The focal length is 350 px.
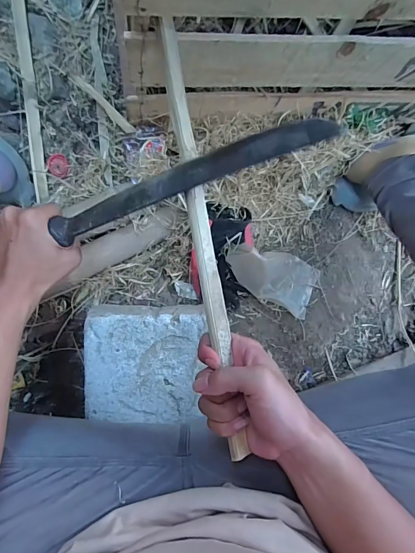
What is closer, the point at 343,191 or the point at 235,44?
the point at 235,44

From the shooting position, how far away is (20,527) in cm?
28.8

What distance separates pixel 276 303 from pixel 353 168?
25.1cm

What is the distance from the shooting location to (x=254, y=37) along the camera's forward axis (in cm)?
38.6

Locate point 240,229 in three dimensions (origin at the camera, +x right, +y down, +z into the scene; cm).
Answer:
(5.1, -7.1, 55.1)

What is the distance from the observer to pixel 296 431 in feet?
0.892

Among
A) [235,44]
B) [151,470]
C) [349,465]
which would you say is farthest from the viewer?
[235,44]

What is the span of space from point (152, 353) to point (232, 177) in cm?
29.1

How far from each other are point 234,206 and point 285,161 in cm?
10.0

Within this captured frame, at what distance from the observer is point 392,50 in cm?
42.3

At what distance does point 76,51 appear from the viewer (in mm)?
566

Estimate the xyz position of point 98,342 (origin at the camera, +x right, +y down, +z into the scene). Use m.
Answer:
(-0.142, 0.086, 0.449)

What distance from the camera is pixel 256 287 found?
22.39 inches

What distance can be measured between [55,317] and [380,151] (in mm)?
571

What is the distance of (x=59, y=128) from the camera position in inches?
22.06

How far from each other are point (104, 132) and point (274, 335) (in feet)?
1.415

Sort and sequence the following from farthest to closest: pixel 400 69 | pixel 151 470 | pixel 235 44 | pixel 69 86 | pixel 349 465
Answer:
pixel 69 86 > pixel 400 69 > pixel 235 44 > pixel 151 470 > pixel 349 465

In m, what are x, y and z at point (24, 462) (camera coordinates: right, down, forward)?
(-0.166, 0.169, 0.305)

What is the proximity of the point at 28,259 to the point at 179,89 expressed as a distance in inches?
8.91

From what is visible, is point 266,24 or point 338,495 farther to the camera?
point 266,24

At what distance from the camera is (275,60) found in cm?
41.7

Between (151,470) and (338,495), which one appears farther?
(151,470)

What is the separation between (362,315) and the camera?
64.0 cm
